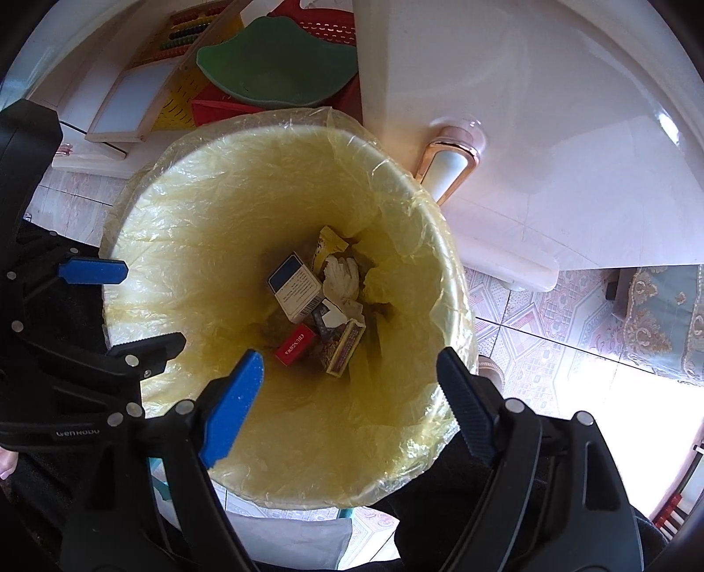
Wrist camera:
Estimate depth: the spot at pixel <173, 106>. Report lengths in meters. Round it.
0.26 meters.
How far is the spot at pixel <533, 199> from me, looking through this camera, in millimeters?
137 millimeters.
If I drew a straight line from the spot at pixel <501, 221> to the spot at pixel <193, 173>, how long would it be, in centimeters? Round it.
24 centimeters.
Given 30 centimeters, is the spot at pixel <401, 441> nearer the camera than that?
Yep.
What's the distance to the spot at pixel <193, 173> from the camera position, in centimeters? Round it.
15 centimeters.
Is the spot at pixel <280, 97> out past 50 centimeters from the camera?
Nope.
